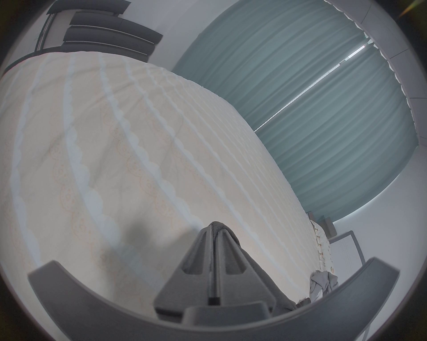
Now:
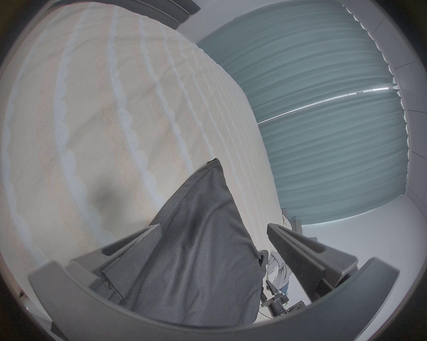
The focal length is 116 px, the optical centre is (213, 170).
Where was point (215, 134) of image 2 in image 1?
[191, 172]
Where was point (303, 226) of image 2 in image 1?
[334, 223]
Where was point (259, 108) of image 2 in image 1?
[251, 114]
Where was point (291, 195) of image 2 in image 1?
[313, 195]
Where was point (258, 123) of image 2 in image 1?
[256, 129]
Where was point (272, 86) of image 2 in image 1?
[258, 87]
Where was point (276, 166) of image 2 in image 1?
[289, 169]
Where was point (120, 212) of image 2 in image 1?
moved
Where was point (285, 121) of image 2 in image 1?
[283, 119]
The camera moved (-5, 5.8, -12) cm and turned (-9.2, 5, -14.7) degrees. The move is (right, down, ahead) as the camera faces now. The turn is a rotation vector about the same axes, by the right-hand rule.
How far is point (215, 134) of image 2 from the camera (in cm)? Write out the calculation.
In image 1: (191, 172)
Lens distortion: small
Without the rotation = (191, 172) rotated by (9.2, -5, 14.7) degrees = (183, 146)
Shift in x = 183 − 215 = -32 px
Pixels from centre = 183 − 213 = -30 px
Depth = (focal length × move right − pixels from centre × move ahead) ÷ shift = (116 × (-5) − (-30) × (-12)) ÷ (-32) = (-580 − 360) ÷ (-32) = -940 ÷ (-32) = 29.4 cm
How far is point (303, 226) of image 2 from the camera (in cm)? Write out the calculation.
In image 1: (334, 223)
Lens distortion: too large to triangulate
Depth ≈ 140.8 cm
